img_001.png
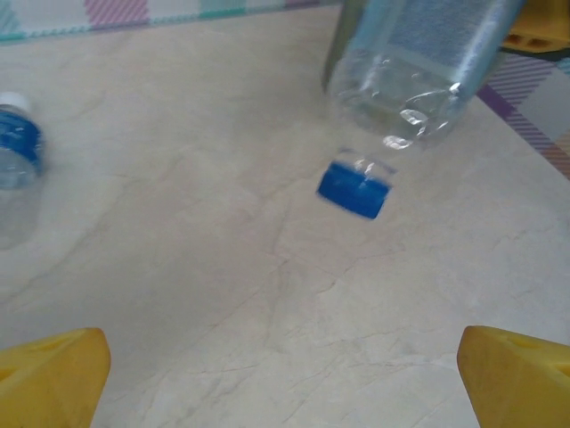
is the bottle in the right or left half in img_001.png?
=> left
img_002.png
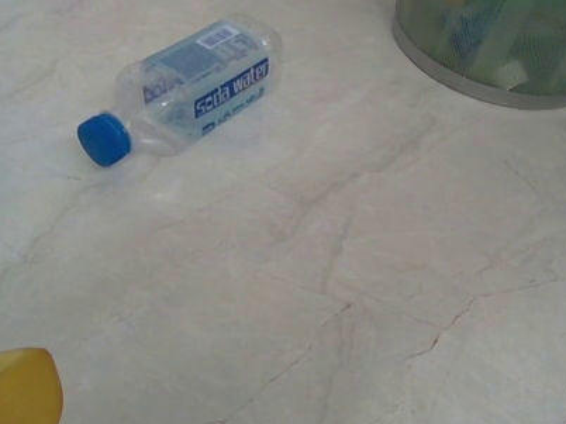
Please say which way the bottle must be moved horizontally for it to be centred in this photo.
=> right
